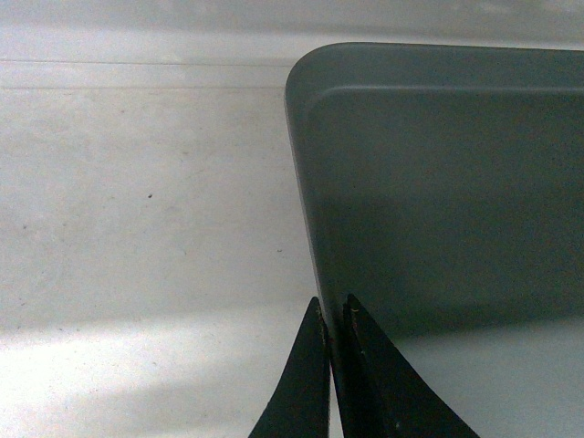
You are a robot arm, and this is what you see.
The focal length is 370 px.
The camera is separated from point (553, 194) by 14.0 centimetres.
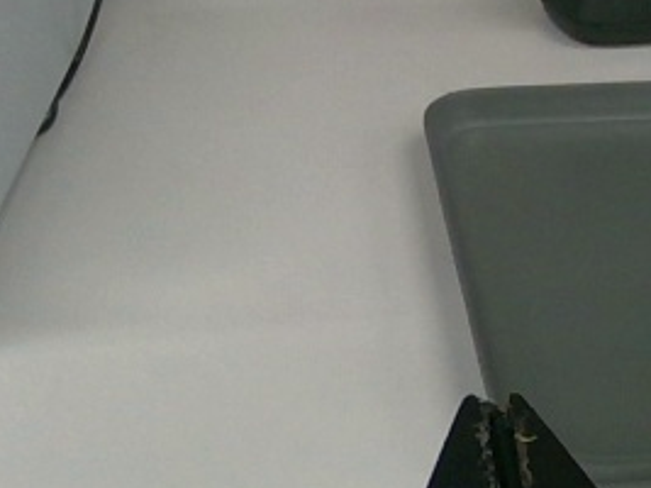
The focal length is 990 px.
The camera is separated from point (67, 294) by 39.3 centimetres.
